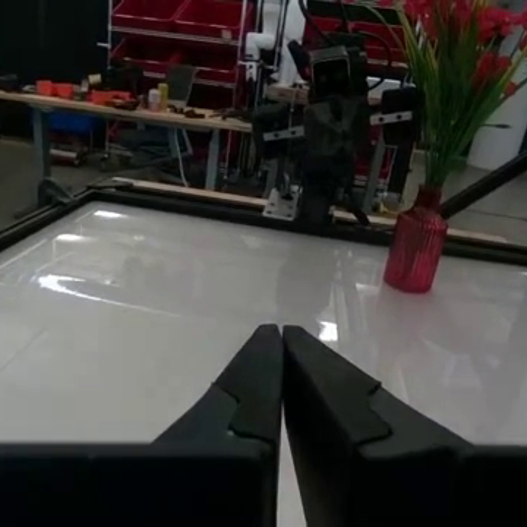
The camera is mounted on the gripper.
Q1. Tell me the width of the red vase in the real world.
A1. About 5.8 cm.

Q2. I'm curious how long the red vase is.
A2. Looks like 12.9 cm.

